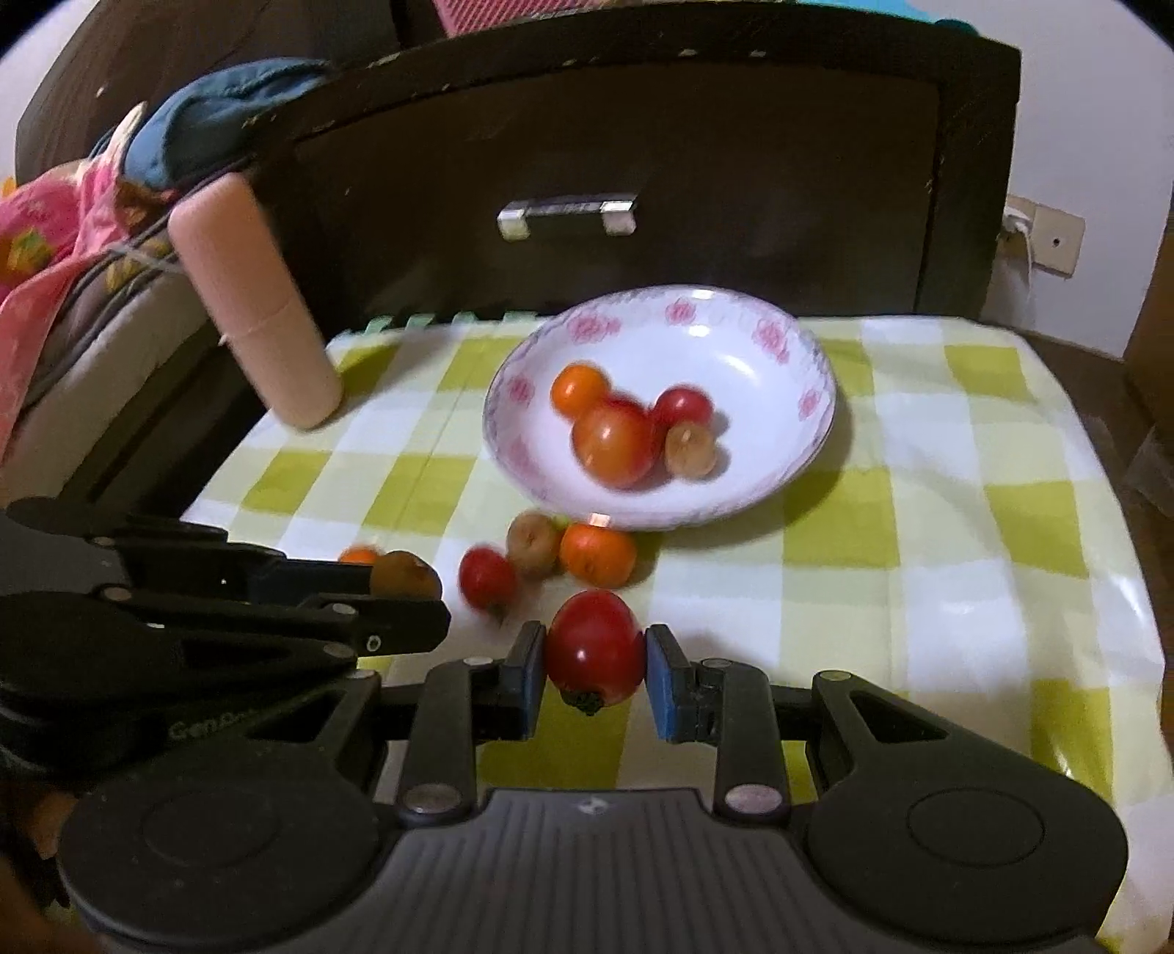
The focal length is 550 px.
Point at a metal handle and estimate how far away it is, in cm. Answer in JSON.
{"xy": [617, 210], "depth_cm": 30.0}
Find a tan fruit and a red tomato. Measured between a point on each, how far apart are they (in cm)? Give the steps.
Tan fruit: at (532, 541), depth ≈ 24.4 cm
Red tomato: at (593, 654), depth ≈ 13.5 cm
Difference in the image plane ≈ 3.5 cm
Depth difference = 24.4 - 13.5 = 10.9 cm
Straight-line distance = √(difference in the image plane² + depth difference²) = √(3.5² + 10.9²) = 11.4 cm
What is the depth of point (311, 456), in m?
0.35
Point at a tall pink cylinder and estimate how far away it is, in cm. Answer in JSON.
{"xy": [226, 246], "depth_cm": 24.4}
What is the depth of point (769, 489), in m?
0.22
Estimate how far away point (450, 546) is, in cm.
27.9
